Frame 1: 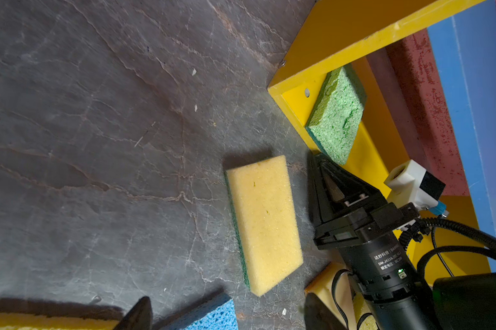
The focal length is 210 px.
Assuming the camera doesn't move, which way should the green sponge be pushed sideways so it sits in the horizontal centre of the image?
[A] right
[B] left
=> B
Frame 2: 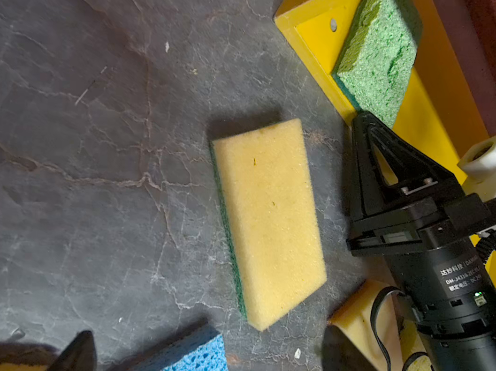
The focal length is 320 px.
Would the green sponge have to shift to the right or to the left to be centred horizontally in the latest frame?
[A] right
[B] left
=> B
